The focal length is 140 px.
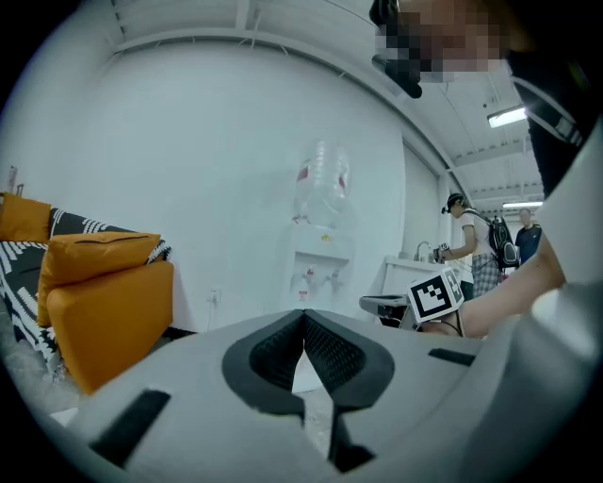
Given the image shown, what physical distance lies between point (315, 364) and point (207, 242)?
84.6cm

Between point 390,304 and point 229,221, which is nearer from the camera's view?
point 390,304

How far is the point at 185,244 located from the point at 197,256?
9.9cm

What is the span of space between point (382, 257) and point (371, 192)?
573mm

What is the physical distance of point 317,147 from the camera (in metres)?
0.635

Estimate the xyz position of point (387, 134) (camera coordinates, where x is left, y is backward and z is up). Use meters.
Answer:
(-0.977, -1.253, 1.210)

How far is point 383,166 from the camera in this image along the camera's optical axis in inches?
47.02

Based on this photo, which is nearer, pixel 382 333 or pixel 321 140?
pixel 382 333

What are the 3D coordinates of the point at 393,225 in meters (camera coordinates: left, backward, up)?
(-0.878, -1.227, 0.139)

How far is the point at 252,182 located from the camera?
0.803 meters

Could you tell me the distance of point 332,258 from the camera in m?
0.561

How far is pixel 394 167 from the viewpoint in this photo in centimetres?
125.8

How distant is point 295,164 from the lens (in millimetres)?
893

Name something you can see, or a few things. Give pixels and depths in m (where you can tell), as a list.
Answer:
- dispenser (320, 254): 0.539 m
- person (475, 254)

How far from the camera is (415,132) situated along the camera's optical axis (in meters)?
1.550

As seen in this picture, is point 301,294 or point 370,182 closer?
point 301,294

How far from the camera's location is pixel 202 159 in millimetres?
694

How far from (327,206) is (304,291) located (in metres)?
0.377
